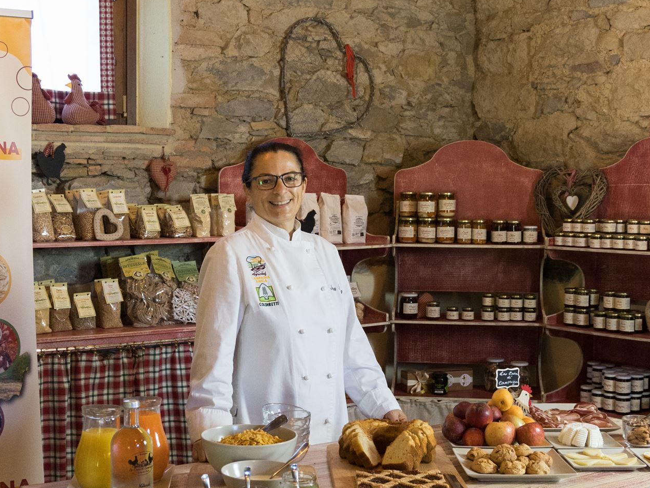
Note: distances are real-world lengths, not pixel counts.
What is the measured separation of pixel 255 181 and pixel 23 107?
120cm

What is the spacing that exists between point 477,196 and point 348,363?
2.67m

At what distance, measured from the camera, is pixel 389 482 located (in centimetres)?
201

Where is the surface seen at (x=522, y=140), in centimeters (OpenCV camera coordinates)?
(118, -62, 546)

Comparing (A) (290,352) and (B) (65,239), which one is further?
(B) (65,239)

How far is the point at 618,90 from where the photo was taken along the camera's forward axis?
4.95 m

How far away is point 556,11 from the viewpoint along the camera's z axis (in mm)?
5233

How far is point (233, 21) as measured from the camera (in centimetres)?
489

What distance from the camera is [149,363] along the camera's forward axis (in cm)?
400

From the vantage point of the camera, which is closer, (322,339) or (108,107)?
(322,339)

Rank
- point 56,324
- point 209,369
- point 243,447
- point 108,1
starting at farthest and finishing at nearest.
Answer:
1. point 108,1
2. point 56,324
3. point 209,369
4. point 243,447

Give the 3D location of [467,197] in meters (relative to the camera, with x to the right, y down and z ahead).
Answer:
(0.83, -0.27, 5.30)

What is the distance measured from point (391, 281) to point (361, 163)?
74cm

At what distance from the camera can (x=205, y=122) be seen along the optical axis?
4.80 metres

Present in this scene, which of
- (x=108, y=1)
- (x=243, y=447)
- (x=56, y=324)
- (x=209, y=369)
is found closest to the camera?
(x=243, y=447)

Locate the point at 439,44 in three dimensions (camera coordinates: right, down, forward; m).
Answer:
(0.71, -1.24, 5.65)

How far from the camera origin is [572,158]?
5179 mm

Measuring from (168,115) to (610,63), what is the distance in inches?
95.0

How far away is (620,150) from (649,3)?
77 cm

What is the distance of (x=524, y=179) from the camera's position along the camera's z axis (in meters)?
5.24

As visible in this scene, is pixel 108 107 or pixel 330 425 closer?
pixel 330 425

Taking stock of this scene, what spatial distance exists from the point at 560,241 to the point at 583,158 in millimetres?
547

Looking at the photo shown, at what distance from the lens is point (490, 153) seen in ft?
17.3
